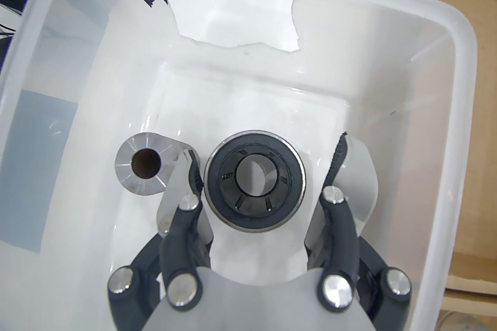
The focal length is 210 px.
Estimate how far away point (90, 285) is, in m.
0.158
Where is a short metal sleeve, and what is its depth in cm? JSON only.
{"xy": [124, 178], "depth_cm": 12.0}
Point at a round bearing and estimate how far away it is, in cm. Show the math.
Location: (229, 198)
Opposite edges: (255, 130), (255, 231)
Span in the image = 231 - 130 = 101 px
Physical span ≈ 5.0 cm
Depth = focal length × physical span / span in the image = 210 × 5.0 / 101 = 10.4 cm
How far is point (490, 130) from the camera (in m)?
0.180
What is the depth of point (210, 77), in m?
0.178
